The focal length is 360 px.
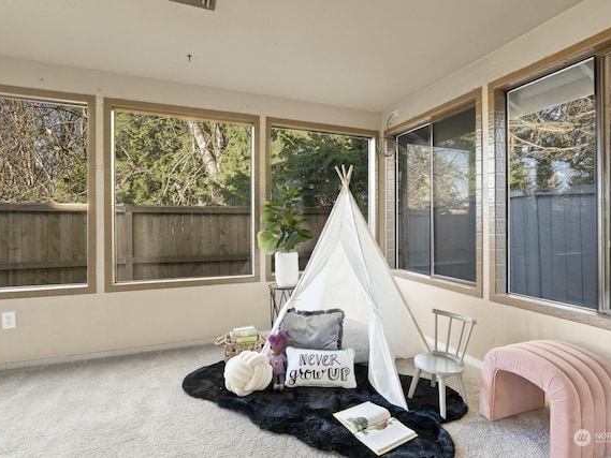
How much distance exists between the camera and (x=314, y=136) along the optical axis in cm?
402

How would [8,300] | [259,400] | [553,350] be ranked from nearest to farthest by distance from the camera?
[553,350]
[259,400]
[8,300]

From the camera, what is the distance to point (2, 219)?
9.98 ft

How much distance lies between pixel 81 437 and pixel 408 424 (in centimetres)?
184

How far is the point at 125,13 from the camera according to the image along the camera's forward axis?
7.48 ft

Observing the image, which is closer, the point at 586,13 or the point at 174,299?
the point at 586,13

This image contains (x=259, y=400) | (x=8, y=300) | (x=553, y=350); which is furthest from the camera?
(x=8, y=300)

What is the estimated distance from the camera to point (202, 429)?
2.10m

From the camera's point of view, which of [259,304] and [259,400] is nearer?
[259,400]

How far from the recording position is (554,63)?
2.32 metres

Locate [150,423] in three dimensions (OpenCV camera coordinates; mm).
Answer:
(-919, 1158, 2175)

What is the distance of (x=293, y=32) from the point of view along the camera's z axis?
248 centimetres

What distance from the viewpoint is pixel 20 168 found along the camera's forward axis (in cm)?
309

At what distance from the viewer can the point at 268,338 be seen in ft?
8.90

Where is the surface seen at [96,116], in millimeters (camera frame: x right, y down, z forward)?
(-1806, -974, 3169)

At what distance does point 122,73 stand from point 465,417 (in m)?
3.73

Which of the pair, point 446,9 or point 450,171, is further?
point 450,171

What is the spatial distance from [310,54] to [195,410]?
2.64 m

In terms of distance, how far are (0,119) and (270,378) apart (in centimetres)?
301

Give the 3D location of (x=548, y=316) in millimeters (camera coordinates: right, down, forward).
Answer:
(1615, 586, 2361)

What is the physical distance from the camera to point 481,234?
9.40 feet

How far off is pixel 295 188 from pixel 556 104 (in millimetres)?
2310

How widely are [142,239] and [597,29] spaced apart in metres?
3.74
